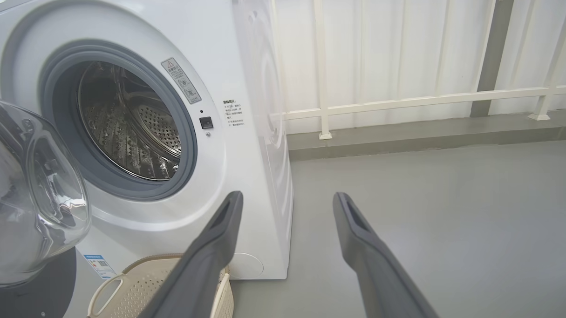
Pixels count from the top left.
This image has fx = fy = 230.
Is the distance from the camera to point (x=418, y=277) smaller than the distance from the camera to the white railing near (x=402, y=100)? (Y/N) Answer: Y
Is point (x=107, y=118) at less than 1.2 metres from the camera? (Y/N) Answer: Y
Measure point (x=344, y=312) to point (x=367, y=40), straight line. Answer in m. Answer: ~1.110 metres
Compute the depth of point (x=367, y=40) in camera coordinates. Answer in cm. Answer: It's 109.5 centimetres away.
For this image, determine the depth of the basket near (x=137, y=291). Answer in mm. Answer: Looks like 553 millimetres.
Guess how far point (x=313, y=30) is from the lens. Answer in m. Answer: Somewhere near 1.041 metres.
